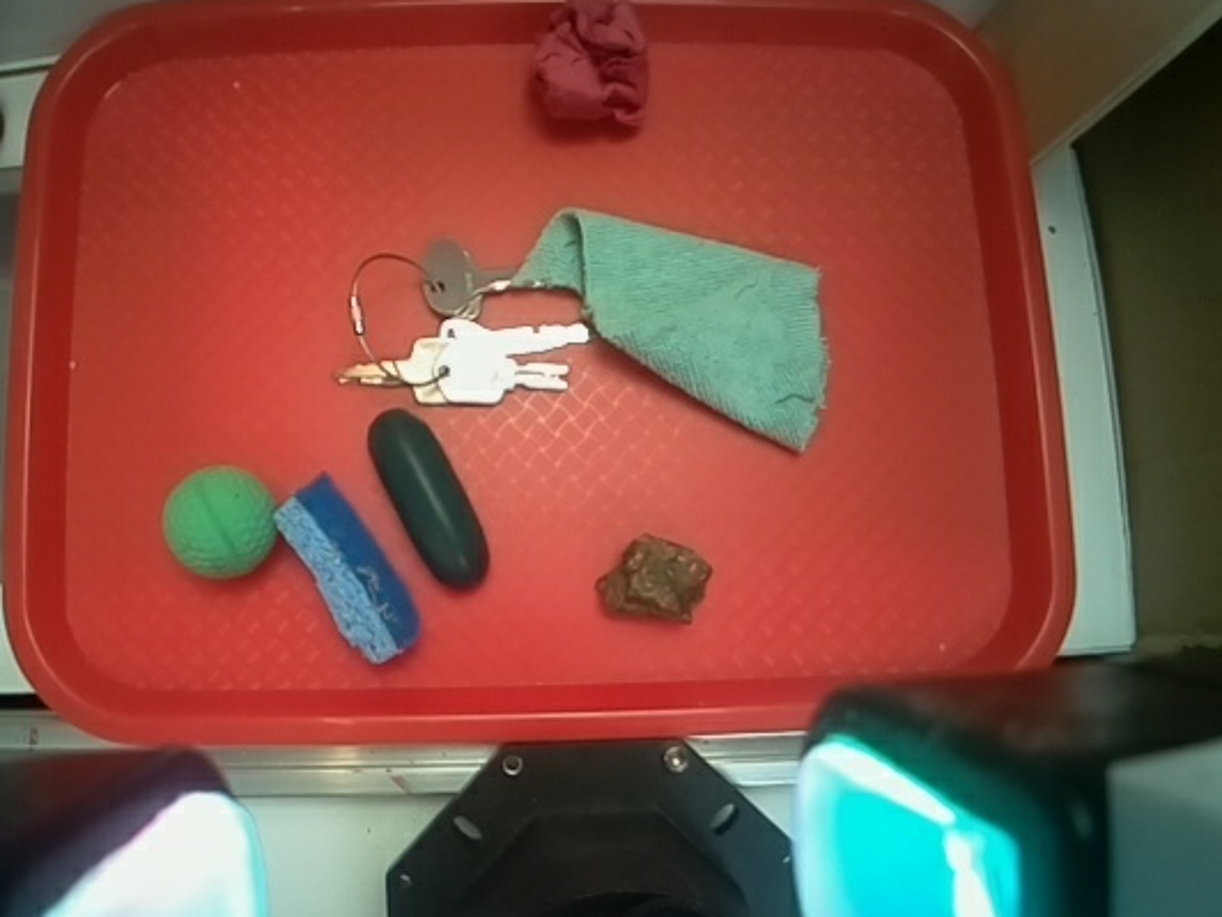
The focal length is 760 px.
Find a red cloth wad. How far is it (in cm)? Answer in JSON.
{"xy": [591, 63], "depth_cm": 29.1}
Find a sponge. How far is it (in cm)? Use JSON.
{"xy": [350, 568], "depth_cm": 26.2}
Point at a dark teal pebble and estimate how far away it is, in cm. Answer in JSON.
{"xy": [428, 497], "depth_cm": 27.1}
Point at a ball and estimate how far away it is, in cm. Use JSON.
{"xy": [219, 522], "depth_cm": 25.1}
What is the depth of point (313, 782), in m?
0.283
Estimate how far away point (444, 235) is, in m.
0.300
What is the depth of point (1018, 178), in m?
0.298
